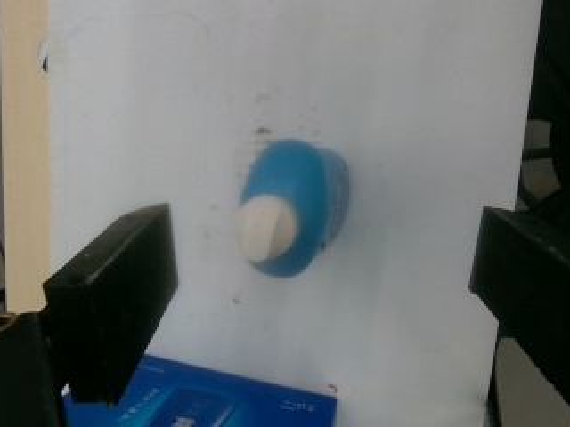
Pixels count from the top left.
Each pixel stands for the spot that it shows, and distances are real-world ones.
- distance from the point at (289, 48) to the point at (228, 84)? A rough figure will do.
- About 3 inches.
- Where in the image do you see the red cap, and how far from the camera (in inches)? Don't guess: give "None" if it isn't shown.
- None
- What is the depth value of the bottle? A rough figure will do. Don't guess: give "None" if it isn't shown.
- Approximately 8 inches.
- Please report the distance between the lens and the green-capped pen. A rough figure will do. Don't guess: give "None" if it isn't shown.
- None
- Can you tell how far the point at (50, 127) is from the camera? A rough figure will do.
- It's 18 inches away.
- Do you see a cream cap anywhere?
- Yes.
